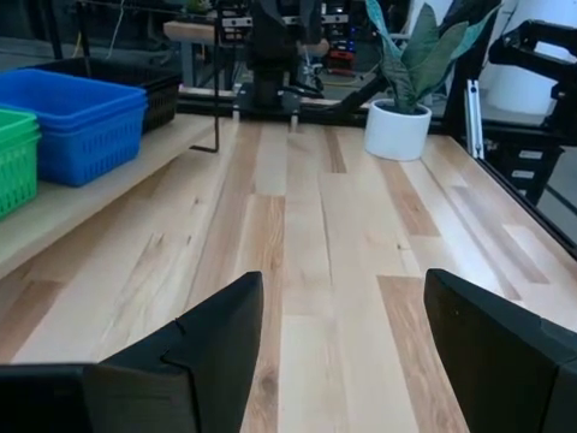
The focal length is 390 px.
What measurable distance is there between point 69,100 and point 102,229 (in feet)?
0.52

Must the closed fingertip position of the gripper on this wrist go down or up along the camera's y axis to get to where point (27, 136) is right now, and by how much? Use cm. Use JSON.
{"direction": "up", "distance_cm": 8.4}

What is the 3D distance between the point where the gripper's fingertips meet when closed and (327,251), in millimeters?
288

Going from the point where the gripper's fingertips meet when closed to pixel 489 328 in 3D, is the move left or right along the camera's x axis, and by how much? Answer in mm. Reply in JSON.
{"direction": "right", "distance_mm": 23}

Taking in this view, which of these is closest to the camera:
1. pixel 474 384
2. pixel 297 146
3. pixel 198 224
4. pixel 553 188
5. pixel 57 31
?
pixel 474 384

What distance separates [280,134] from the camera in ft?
2.25

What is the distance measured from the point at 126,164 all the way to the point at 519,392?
1.413 ft

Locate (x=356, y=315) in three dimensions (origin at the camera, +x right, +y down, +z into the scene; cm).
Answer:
(5.7, 8.2, 32.0)

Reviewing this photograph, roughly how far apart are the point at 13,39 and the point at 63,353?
5178 millimetres

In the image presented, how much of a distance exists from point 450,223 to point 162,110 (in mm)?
392

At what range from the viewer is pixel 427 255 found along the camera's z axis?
1.320ft

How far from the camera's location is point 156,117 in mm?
511

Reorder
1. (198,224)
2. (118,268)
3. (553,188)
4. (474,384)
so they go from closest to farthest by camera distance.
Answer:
(474,384), (118,268), (198,224), (553,188)

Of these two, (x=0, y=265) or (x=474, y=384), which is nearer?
(x=474, y=384)

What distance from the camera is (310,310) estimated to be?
1.056 ft

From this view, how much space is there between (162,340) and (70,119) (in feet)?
1.06

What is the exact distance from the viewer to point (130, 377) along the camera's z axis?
43 mm

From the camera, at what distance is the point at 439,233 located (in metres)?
0.44

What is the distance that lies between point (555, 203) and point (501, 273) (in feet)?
9.51

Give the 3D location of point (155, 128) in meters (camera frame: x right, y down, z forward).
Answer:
(-0.173, -0.115, 0.518)

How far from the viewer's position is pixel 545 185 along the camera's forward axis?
2.658 feet

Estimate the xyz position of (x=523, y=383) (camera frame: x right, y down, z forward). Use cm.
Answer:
(4.0, 2.8, 6.3)

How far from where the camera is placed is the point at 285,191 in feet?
1.65

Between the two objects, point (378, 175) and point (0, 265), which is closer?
point (0, 265)

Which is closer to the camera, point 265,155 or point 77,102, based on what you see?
point 77,102

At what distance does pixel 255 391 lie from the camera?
25.5 cm

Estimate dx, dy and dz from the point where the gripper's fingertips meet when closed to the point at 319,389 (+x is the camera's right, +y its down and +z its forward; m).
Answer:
(0.005, 0.096, 0.150)
